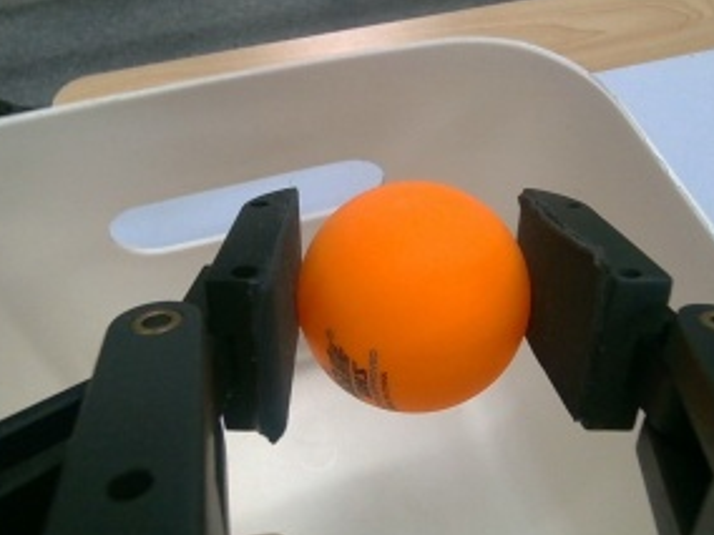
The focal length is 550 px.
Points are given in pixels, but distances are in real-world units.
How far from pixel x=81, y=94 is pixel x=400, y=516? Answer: 0.312 metres
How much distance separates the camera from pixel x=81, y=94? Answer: 0.347 metres
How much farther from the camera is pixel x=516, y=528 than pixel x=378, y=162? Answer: 0.047 metres
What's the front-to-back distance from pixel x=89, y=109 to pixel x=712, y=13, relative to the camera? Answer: 0.277 metres
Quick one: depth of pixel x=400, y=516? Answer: 0.215 metres
